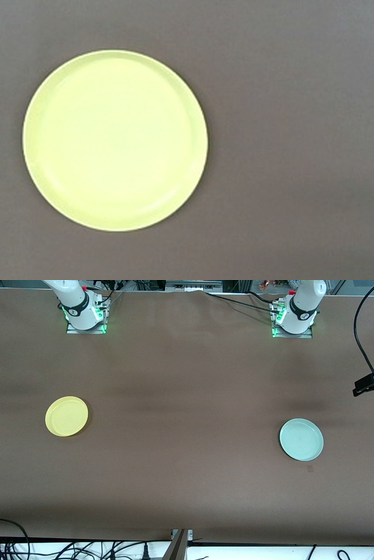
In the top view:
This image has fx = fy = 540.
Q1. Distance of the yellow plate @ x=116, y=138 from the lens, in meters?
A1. It's 0.554 meters away.

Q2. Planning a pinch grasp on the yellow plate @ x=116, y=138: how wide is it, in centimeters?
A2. roughly 18.8 centimeters

